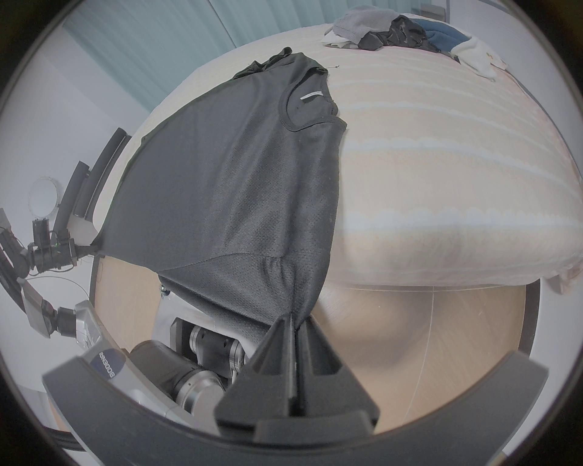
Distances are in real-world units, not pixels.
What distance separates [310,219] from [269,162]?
0.269ft

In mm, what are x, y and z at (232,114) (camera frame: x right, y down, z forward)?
(-100, -201, 218)

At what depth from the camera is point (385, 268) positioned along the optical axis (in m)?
0.12

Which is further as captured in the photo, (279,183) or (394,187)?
(279,183)

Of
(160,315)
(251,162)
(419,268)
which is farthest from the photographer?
(160,315)

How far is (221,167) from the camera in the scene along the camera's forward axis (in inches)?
7.42

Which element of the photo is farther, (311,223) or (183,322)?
(183,322)

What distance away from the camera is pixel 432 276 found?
0.369 feet

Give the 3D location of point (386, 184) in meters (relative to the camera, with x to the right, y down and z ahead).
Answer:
(0.080, -0.041, 0.117)

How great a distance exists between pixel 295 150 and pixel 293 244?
100mm

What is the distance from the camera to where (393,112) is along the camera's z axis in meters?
0.14

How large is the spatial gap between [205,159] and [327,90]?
0.669 feet

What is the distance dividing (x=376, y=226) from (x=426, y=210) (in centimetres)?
4.6

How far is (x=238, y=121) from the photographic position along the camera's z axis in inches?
8.00

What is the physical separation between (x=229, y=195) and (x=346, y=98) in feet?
0.65

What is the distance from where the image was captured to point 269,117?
0.18 meters

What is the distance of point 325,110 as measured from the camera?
0.15 m

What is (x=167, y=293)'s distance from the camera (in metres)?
0.34

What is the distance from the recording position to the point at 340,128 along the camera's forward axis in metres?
0.14

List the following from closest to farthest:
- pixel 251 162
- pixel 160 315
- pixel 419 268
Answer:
pixel 419 268 → pixel 251 162 → pixel 160 315

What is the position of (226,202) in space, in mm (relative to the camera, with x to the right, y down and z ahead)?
(-72, -34, 167)

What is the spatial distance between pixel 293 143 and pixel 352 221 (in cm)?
10.5

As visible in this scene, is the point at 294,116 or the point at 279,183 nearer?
the point at 279,183
